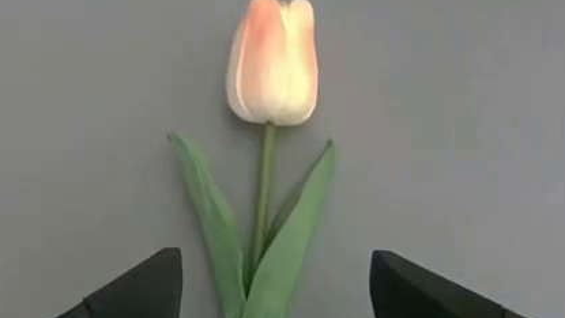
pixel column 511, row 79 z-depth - 179 mm.
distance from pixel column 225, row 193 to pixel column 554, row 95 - 130 mm.
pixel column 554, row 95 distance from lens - 178 mm.
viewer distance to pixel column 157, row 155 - 163 mm.
